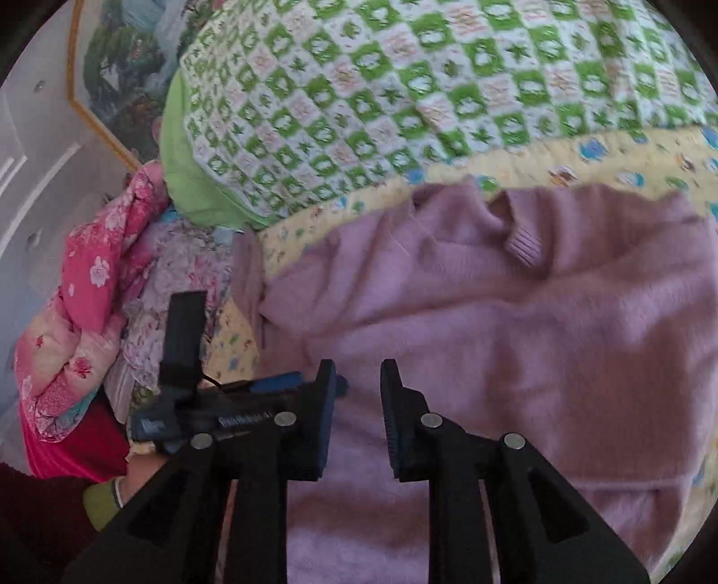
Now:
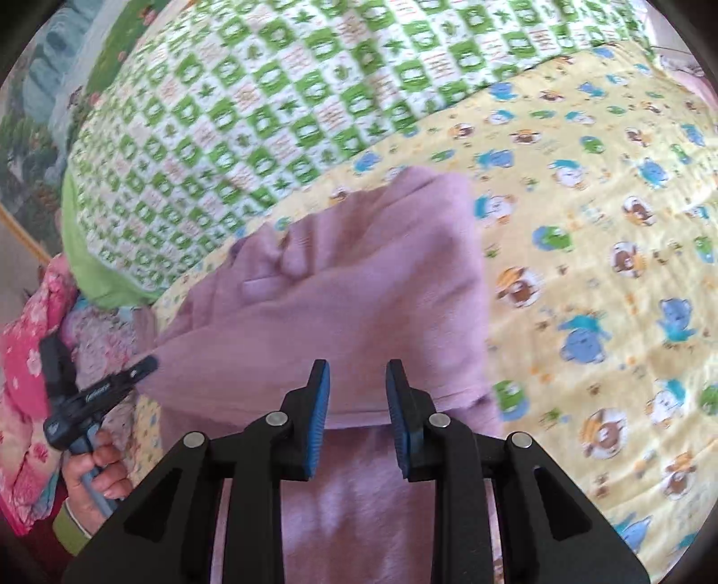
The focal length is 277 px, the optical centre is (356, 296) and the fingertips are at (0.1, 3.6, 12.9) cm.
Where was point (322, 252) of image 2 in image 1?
[569, 245]
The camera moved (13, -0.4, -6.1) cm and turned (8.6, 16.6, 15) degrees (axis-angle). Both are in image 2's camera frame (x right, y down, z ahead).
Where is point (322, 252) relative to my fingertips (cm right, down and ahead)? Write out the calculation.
Match in image 1: (569, 245)
Lens distortion: too large to triangulate
Depth ≈ 26.5 cm
Right of the camera = (x − centre x) × depth / focal length = (322 − 356) × 26.5 / 277 = -3.3 cm
Down from the camera = (y − centre y) × depth / focal length = (252 − 296) × 26.5 / 277 = -4.2 cm
From the fingertips = (right, down, depth) − fingertips = (-3.3, -4.2, 26.5) − (0.1, 3.6, 12.9) = (-3.4, -7.8, 13.6) cm
Between the fingers? no
